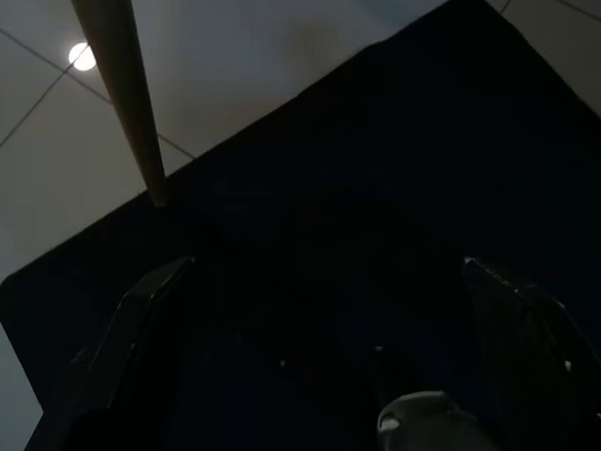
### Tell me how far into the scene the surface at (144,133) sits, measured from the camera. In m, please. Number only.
0.516

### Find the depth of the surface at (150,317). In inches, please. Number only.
3.2

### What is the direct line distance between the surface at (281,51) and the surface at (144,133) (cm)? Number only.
39.6

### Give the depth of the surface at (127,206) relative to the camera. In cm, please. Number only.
75.1

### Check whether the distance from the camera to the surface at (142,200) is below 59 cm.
nope

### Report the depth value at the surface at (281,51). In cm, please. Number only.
81.4

